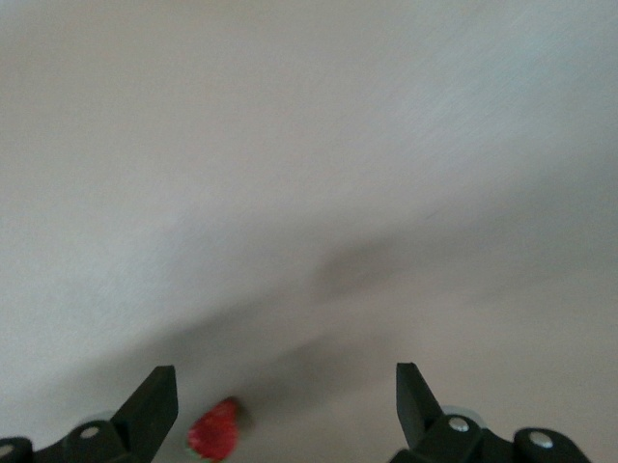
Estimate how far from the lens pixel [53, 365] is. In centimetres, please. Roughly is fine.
Roughly 26 cm from the viewpoint.

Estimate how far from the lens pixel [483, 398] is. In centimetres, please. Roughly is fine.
Roughly 23 cm from the viewpoint.

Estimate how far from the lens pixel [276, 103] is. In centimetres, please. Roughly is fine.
Roughly 22 cm from the viewpoint.

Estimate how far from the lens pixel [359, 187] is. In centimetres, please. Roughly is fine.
Roughly 22 cm from the viewpoint.

